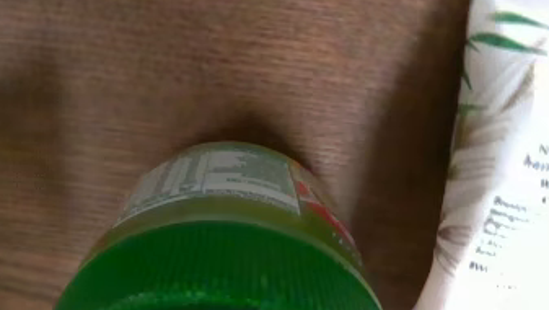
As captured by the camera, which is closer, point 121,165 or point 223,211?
point 223,211

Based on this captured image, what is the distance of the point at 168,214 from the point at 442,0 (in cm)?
9.3

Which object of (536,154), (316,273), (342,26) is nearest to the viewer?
(316,273)

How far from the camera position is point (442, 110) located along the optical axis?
0.150m

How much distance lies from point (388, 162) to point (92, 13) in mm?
91

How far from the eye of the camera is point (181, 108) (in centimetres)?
14.6

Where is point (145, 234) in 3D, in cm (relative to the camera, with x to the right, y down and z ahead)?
(-2.1, 1.3, 8.5)

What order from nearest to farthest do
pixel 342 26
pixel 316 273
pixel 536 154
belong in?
pixel 316 273, pixel 536 154, pixel 342 26

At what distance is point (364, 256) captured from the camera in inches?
6.32

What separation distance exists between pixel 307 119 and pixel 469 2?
5.0 centimetres

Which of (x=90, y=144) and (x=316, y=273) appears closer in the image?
(x=316, y=273)

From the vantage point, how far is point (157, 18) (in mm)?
140

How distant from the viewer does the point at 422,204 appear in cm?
15.7

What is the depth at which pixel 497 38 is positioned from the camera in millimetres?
129

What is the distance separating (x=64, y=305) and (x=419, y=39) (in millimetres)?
111

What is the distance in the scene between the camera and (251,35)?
0.142 m

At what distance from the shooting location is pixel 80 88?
0.144 m

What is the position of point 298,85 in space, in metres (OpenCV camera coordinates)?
(0.006, -0.019, 0.146)

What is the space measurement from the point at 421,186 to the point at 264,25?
0.063 metres

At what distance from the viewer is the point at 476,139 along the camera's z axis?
5.06 inches

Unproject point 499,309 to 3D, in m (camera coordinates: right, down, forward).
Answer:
(0.052, 0.036, 0.130)

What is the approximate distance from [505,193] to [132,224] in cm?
8.2
